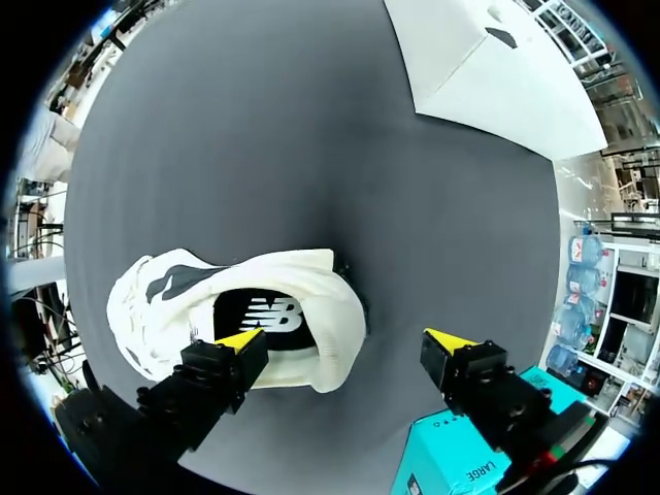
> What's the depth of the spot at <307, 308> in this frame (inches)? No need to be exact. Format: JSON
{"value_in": 4}
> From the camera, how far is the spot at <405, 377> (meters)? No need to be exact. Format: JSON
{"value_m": 0.22}
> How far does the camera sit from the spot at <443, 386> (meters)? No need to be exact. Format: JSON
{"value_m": 0.07}
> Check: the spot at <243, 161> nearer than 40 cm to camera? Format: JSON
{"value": true}
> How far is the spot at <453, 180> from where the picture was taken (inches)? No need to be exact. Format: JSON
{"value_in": 8}
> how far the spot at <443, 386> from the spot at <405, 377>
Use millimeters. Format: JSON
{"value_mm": 171}
